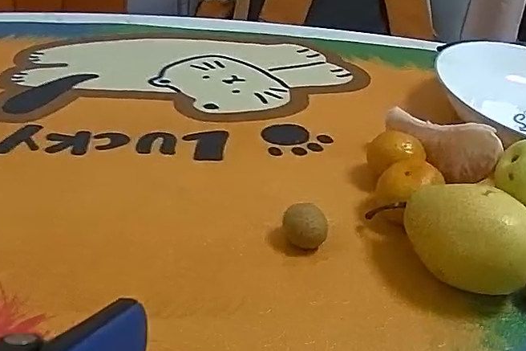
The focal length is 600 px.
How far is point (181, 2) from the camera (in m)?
1.199
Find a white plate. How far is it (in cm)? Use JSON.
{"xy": [525, 91], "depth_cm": 56.7}
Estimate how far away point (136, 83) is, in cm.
49.9
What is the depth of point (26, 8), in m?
1.030
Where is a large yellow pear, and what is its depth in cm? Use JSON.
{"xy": [476, 236], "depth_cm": 31.0}
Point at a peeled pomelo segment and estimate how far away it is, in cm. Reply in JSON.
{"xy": [463, 153], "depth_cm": 39.9}
